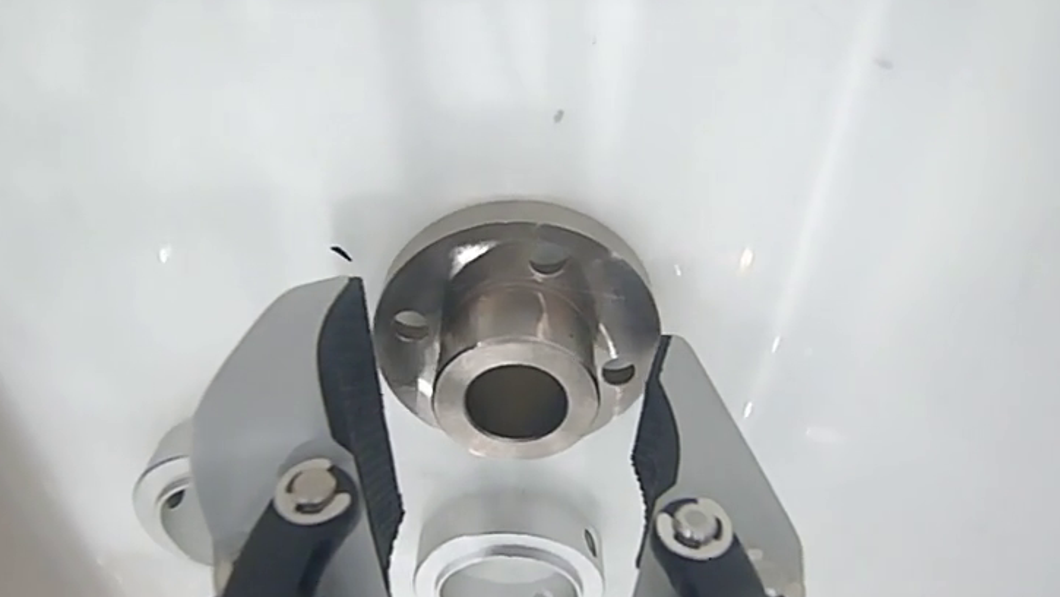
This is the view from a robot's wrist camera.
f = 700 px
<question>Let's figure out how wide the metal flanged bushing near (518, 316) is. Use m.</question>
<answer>0.052</answer>
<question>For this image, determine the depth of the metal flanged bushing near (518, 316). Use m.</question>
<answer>0.123</answer>
